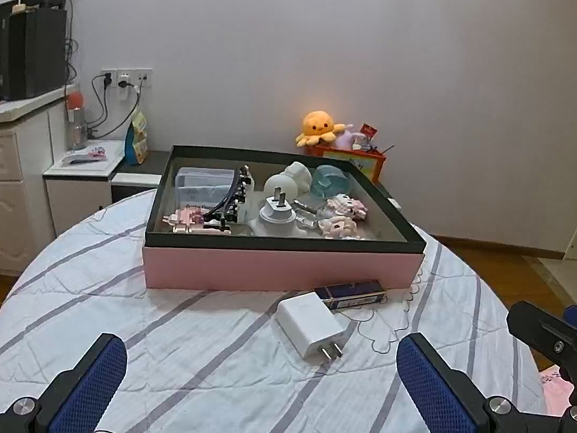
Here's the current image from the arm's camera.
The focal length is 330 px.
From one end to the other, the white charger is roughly 64mm.
